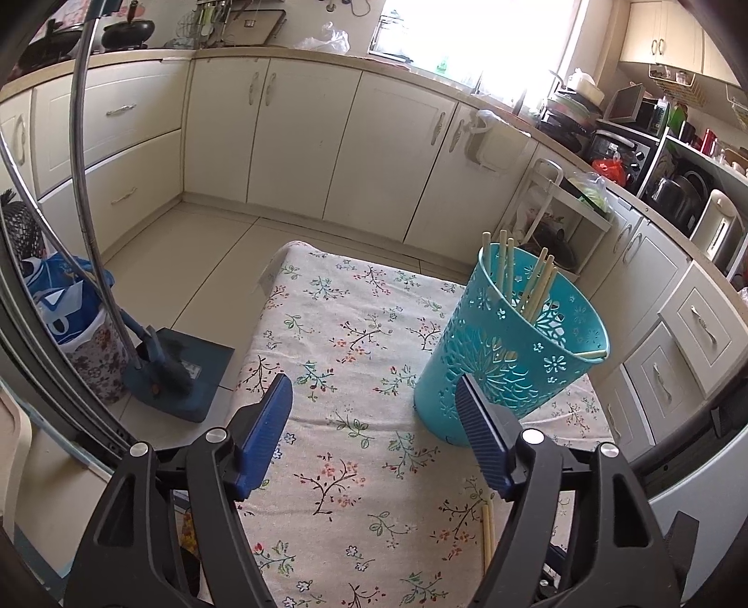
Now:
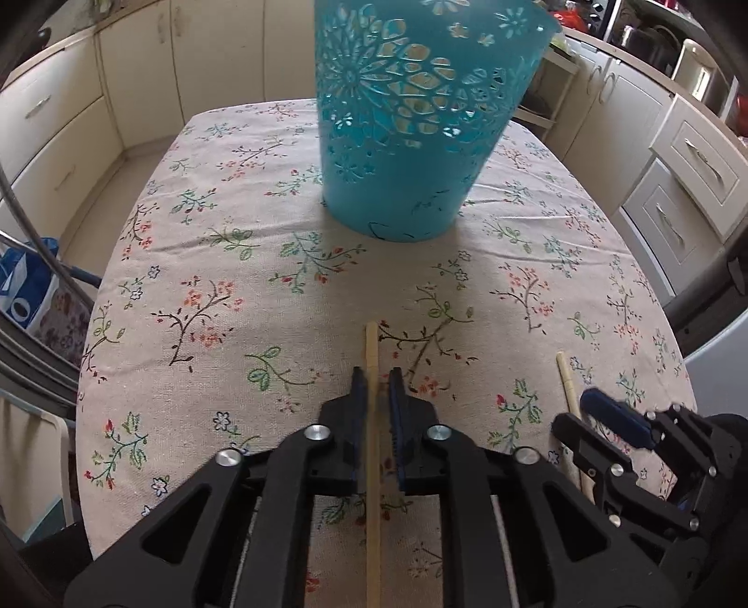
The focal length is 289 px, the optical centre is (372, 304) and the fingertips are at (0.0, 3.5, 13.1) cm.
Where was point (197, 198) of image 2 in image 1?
[318, 374]
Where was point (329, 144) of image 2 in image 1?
[442, 389]
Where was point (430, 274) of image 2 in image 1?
[474, 471]
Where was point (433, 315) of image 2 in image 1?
[472, 497]
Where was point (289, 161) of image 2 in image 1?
[388, 356]
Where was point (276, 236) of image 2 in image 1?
[384, 432]
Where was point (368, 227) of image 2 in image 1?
[445, 437]
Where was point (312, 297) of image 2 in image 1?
[408, 482]
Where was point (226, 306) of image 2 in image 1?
[355, 481]
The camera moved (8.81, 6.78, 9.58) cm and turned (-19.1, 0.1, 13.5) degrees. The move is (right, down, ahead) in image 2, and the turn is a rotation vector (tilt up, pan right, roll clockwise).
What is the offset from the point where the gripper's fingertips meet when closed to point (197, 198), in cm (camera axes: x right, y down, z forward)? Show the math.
Match in image 1: (318, 374)
Lens distortion: too large to triangulate
Depth ≈ 17.9 cm
Right of the camera ≈ -13.3 cm
Down from the camera ≈ -8.1 cm
Offset = (right, down, depth) - fingertips = (-13.3, -8.1, 17.9) - (0.0, 3.5, 13.1) = (-13.3, -11.6, 4.8) cm
Would closing now pinch that exact spot? no
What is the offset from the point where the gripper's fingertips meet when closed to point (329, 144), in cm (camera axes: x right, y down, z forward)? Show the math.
Match in image 1: (442, 389)
Lens distortion: too large to triangulate
Depth ≈ 14.2 cm
Right of the camera ≈ -2.4 cm
Down from the camera ≈ -8.9 cm
Offset = (right, down, depth) - fingertips = (-2.4, -8.9, 14.2) - (0.0, 3.5, 13.1) = (-2.4, -12.4, 1.1) cm
Would closing now pinch that exact spot? no
